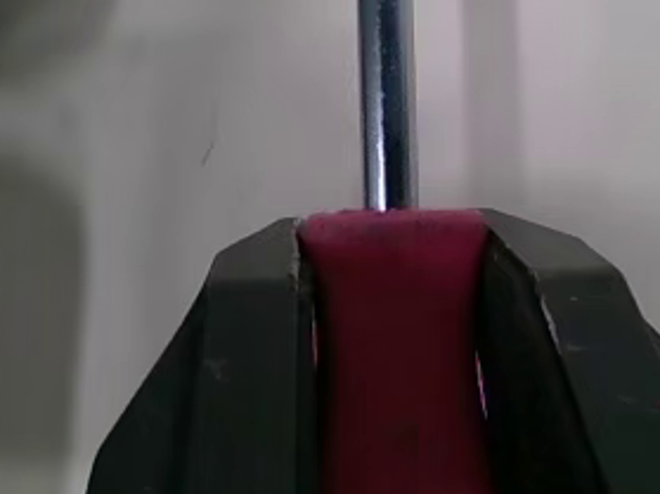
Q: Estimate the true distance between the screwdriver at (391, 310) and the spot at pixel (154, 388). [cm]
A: ~2.8 cm
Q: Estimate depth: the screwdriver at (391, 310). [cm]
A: I'd say 8.9 cm.
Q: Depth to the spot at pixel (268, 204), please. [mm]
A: The depth is 109 mm.
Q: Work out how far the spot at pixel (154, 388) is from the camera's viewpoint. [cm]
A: About 6.9 cm from the camera.
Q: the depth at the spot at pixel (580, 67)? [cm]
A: It's about 10.6 cm away.
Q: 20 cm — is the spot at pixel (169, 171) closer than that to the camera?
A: yes
